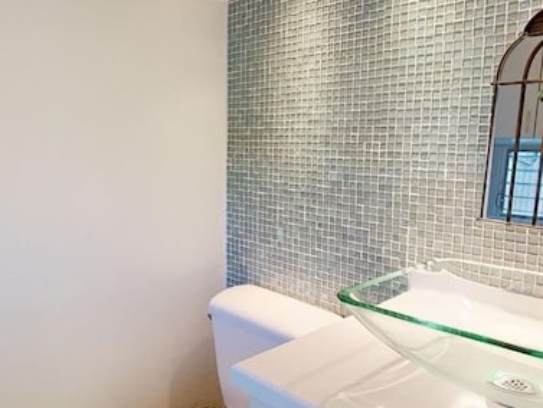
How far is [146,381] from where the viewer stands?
157 cm

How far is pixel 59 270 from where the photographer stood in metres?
1.30

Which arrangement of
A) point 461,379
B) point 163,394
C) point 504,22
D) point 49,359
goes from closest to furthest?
point 461,379
point 504,22
point 49,359
point 163,394

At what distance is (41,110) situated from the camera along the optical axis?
1.20m

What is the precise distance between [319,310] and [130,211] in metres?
0.66

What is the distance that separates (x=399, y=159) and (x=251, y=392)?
746 mm

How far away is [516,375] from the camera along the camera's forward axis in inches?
33.5

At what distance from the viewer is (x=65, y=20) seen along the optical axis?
3.99 feet

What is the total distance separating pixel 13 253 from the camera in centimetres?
120

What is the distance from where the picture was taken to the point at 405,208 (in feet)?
4.25

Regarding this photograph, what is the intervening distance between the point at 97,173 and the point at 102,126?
5.7 inches

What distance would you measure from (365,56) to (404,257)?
55cm

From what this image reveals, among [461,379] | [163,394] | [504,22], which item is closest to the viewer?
[461,379]

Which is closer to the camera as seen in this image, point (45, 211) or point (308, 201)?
point (45, 211)

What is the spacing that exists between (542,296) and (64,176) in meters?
1.22

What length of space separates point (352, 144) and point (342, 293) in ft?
2.00

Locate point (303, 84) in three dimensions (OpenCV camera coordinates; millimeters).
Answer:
(93, -373, 1463)

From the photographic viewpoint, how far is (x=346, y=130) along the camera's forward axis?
1.38 metres

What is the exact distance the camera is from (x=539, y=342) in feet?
3.42

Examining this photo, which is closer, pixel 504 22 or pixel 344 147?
pixel 504 22

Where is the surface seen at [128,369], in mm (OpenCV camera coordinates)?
(-477, 552, 1510)

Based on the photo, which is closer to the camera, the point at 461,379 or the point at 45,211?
the point at 461,379

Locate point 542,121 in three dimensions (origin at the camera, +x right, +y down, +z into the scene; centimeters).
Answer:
(57, -18, 108)
